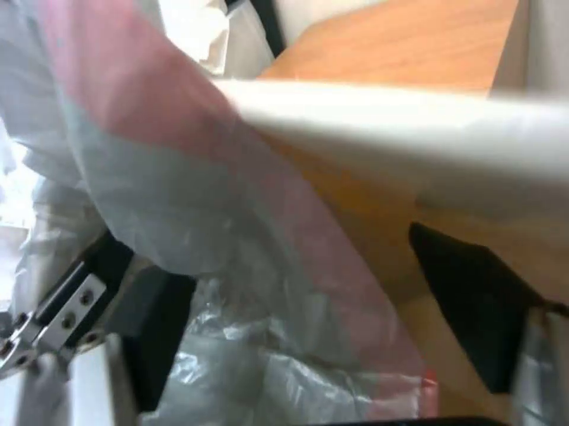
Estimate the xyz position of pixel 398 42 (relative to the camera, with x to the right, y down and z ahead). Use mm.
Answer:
(153, -172, 387)

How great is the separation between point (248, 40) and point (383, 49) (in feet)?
1.15

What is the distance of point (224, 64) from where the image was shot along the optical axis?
22.05 inches

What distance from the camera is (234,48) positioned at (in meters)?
0.60

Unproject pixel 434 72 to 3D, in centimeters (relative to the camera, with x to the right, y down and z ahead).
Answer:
(15.8, -11.2, 30.5)

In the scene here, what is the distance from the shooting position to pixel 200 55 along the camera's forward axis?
532 mm

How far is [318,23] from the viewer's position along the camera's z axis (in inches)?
24.53

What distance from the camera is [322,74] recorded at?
1.408 feet

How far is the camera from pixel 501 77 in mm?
290

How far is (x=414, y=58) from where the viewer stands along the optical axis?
34.3 centimetres

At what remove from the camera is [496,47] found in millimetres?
288

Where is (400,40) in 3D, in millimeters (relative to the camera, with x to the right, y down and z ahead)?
(157, -176, 390)

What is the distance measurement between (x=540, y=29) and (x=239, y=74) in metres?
0.52

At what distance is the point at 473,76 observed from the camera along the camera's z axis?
272mm
